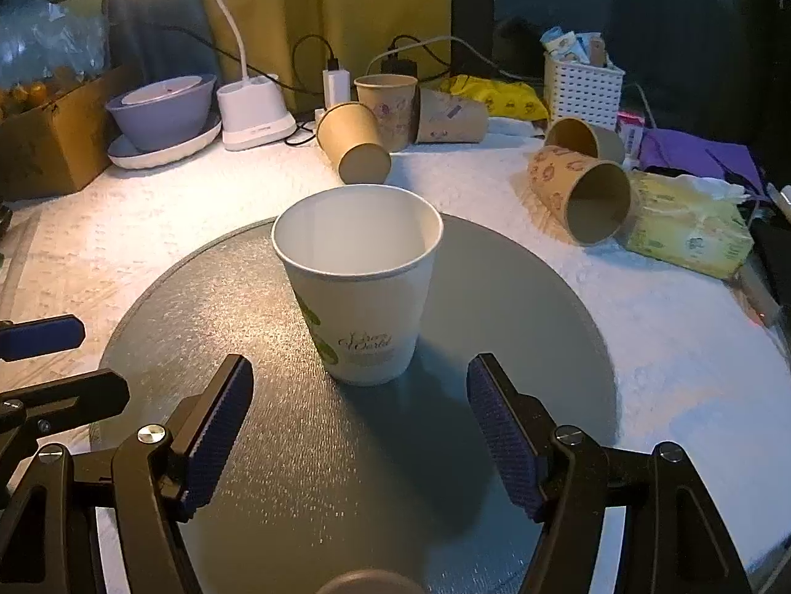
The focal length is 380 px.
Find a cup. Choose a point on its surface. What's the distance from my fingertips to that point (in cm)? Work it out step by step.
Where the fingertips would meet: at (364, 362), depth ≈ 12.9 cm
Cup: at (359, 287), depth ≈ 13.7 cm
Ahead = object depth − fingertip depth = 13.7 − 12.9 = 0.8 cm
Right of the fingertips ≈ -0.2 cm
Down from the fingertips ≈ -2.6 cm
Distance = √(ahead² + right² + down²) = √(0.8² + (-0.2)² + (-2.6)²) = 2.7 cm
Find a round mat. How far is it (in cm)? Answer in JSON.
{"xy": [519, 336], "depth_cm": 20.6}
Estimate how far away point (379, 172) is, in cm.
35.6
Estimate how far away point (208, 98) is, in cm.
45.4
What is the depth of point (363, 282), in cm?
13.6
